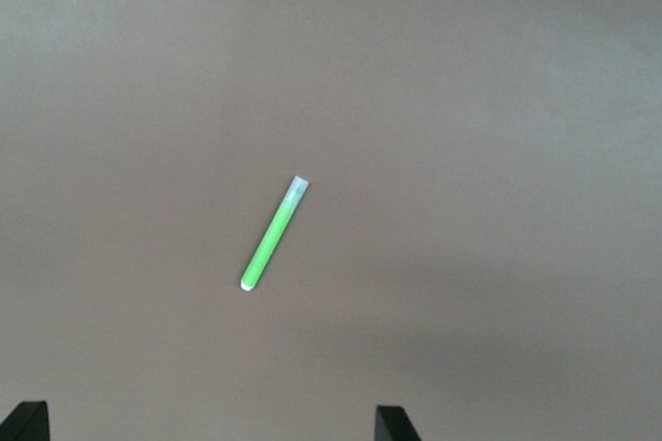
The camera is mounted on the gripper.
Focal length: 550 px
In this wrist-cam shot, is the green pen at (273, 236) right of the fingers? yes
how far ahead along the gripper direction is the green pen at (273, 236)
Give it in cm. 41.9
